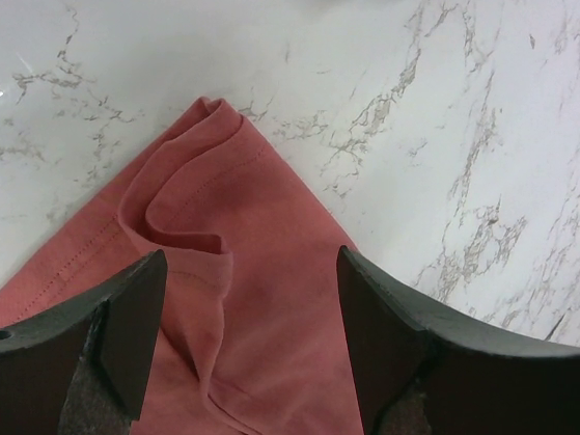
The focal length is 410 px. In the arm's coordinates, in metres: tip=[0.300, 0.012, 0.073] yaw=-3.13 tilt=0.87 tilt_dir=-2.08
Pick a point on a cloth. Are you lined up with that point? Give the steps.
Cloth: at (251, 373)
Going straight down, the gripper lands at: (194, 235)
Gap right in the picture: about 0.037 m
Gap up in the picture: about -0.087 m
Picture right, in the arm's axes = (cos(yaw), sin(yaw)) = (cos(-3.13), sin(-3.13)) = (-1.000, -0.012)
Picture up, in the arm's axes = (-sin(yaw), cos(yaw)) = (0.012, -1.000)
Move = gap right * picture right + gap up * picture up = 0.037 * (-1.000, -0.012) + (-0.087) * (0.012, -1.000) = (-0.038, 0.087) m
Goal = tip + move = (0.300, 0.012) + (-0.038, 0.087) = (0.262, 0.099) m
Length of the move = sqrt((-0.038)^2 + 0.087^2) = 0.095 m
Lined up (within 0.02 m)? 0.095 >= 0.02, so no
